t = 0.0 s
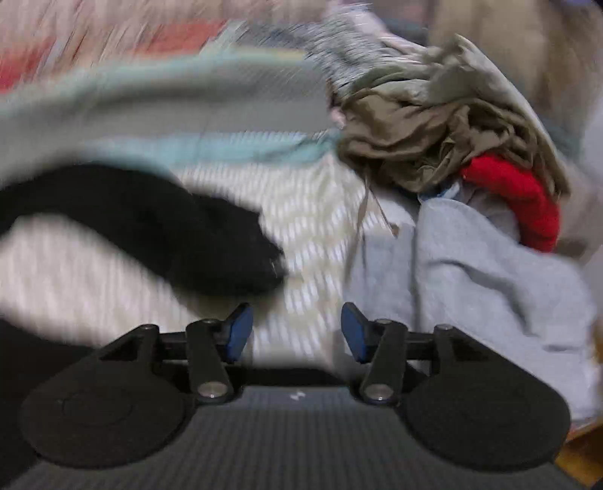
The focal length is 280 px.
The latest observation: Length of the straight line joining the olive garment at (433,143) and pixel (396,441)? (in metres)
about 0.256m
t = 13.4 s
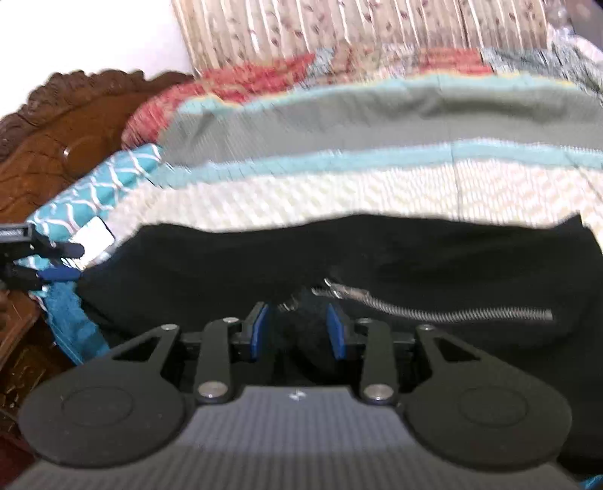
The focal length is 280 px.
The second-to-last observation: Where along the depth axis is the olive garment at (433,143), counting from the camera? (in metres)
about 0.231m
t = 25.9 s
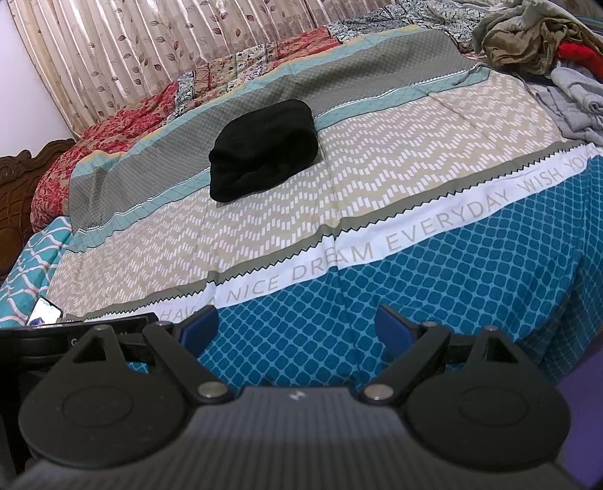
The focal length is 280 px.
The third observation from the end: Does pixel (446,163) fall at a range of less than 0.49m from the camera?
yes
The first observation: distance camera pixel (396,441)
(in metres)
about 0.040m
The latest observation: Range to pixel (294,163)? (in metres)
about 0.432m
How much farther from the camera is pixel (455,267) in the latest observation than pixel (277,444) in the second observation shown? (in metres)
0.164m
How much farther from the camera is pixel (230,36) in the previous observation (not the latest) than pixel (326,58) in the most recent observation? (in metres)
0.569m
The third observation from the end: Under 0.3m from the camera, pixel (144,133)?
no
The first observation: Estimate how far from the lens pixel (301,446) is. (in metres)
about 0.041m
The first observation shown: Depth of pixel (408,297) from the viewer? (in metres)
about 0.186m
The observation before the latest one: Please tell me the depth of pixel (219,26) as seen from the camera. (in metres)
about 1.184m
